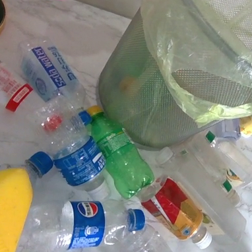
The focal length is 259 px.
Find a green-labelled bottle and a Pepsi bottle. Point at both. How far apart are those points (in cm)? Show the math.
Green-labelled bottle: pixel (119, 157), depth ≈ 39.7 cm
Pepsi bottle: pixel (93, 224), depth ≈ 32.2 cm
Offset across the image ≈ 7.2 cm
Depth offset = 39.7 - 32.2 = 7.5 cm
Total distance = √(offset across the image² + depth offset²) = √(7.2² + 7.5²) = 10.4 cm
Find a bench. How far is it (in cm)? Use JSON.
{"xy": [4, 131], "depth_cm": 37.2}
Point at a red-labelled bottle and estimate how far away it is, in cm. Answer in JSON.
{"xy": [175, 210], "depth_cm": 40.3}
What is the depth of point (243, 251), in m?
0.51
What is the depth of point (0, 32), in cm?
43.9
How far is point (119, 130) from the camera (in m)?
0.42
